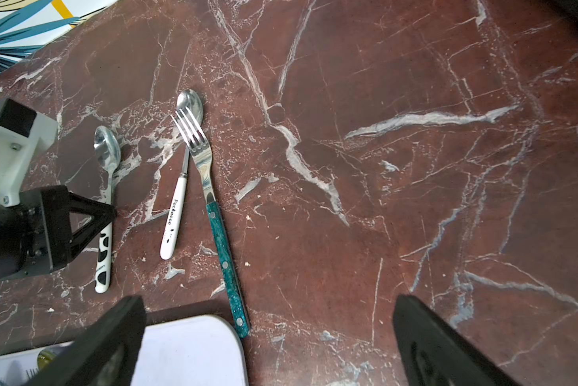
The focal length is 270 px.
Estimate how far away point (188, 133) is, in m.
0.303
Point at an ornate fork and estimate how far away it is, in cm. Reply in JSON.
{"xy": [187, 123], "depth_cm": 30.3}
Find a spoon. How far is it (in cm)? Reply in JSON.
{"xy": [105, 143], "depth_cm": 32.8}
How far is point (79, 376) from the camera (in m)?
0.064
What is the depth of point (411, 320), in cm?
8.5
